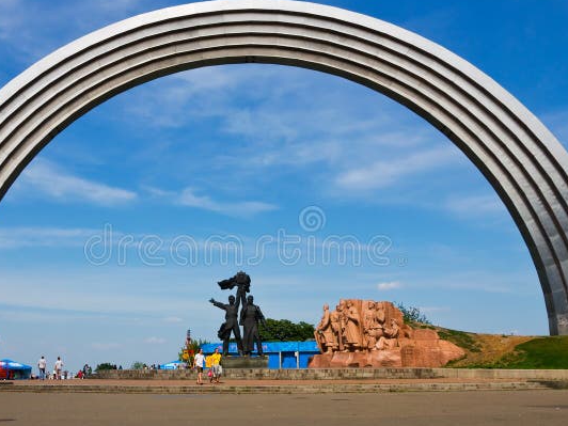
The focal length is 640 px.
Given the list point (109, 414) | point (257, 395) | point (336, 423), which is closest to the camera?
point (336, 423)

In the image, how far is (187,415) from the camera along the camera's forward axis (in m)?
11.3

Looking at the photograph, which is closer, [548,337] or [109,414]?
[109,414]

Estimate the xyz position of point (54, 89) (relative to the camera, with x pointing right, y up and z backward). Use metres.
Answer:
(-11.61, 6.28, -32.00)

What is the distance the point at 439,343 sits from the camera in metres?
29.9

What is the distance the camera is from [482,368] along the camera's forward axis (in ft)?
83.3

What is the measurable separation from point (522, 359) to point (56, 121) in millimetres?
24697

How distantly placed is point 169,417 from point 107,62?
25.3 metres

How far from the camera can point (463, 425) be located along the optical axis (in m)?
9.35

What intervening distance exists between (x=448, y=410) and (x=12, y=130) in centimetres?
2677

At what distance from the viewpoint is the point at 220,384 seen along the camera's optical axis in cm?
1989

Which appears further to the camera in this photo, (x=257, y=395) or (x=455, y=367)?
(x=455, y=367)

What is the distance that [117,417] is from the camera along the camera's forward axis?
35.9ft

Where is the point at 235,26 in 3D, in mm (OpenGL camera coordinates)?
(-2534, 9646, -33299)

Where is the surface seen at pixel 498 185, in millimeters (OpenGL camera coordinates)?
(11024, 1414, -33831)

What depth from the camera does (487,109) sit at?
33.3 meters

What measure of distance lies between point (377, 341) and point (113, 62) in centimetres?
1900

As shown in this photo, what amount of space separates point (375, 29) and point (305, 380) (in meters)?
19.1

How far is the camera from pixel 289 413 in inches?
455

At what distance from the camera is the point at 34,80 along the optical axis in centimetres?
3165

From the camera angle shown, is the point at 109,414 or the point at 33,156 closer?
the point at 109,414

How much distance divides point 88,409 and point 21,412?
1.35 m

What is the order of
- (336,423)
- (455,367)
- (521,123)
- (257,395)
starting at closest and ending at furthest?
(336,423)
(257,395)
(455,367)
(521,123)
